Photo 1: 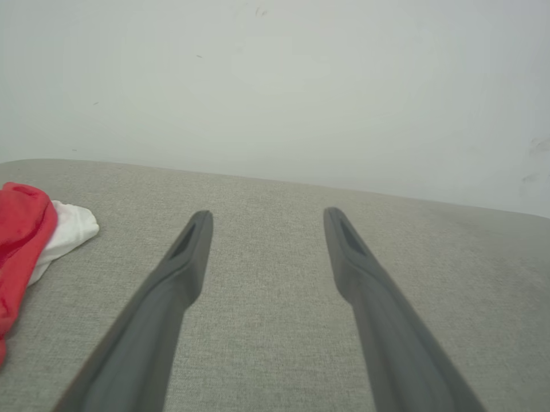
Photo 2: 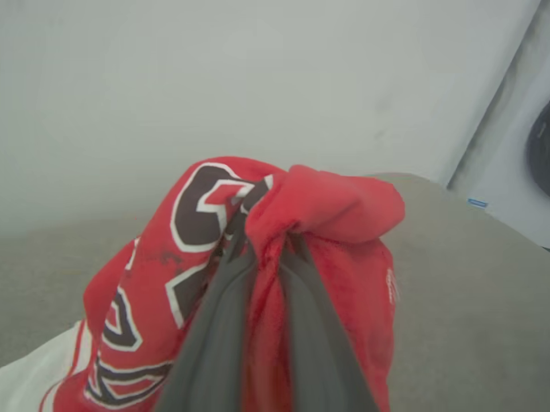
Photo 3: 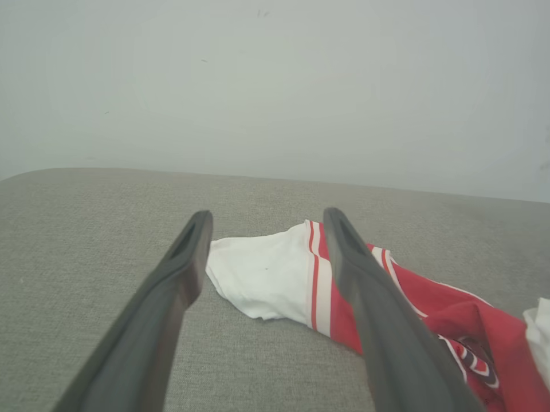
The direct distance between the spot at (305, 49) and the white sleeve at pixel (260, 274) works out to 468 millimetres.
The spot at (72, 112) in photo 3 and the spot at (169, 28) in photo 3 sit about 286 millimetres from each other.
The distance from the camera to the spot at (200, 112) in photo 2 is 533 millimetres.
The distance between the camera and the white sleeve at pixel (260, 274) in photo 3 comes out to 250 millimetres.
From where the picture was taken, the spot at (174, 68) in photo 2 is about 470 millimetres away.
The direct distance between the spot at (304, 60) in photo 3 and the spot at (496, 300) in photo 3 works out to 498 millimetres.
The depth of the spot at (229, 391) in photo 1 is 191 millimetres.
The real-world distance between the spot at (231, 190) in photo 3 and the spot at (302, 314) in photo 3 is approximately 246 millimetres.
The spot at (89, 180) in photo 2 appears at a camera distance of 514 millimetres.
